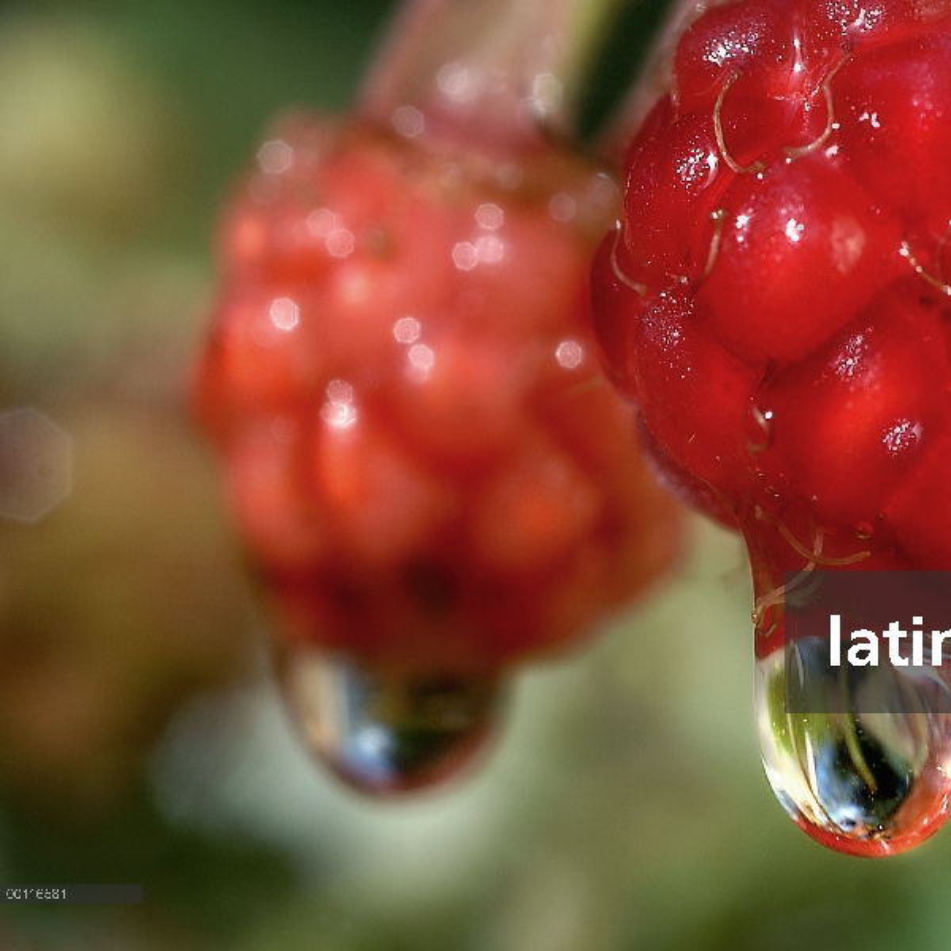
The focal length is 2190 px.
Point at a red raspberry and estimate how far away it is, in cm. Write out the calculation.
Pixel: (423, 401)
Edges: (338, 126), (504, 668)
Size in the image = √((504 − 338)² + (668 − 126)²) = 567 px
Actual size ≈ 1.3 cm
Depth = focal length × actual size ÷ size in the image = 2190 × 1.3 ÷ 567 = 5.0 cm
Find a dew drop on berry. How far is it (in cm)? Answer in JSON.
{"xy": [863, 747], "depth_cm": 4.0}
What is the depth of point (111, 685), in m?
0.06
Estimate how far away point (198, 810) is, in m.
0.07
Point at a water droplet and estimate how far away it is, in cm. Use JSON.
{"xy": [385, 718], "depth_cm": 5.3}
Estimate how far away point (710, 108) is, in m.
0.04
